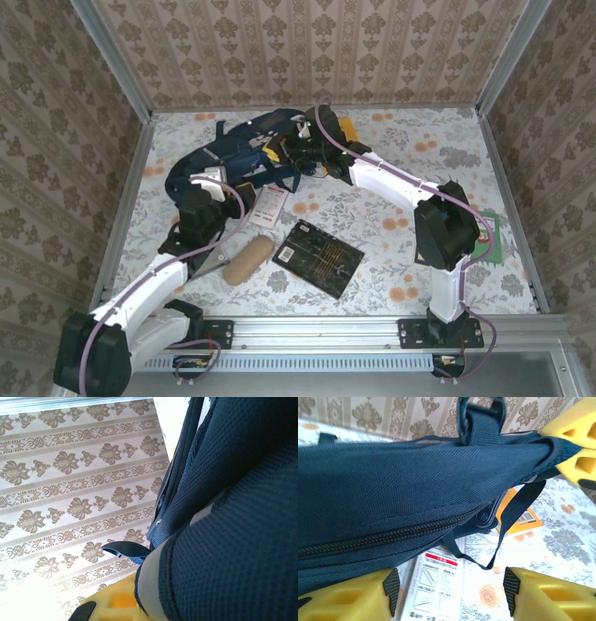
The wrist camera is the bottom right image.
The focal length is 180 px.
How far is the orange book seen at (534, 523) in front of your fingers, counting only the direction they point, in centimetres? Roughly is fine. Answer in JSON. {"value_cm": 32}
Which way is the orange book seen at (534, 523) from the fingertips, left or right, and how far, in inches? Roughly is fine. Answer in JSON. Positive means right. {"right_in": 8}
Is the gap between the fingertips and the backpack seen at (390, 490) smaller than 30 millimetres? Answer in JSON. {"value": false}
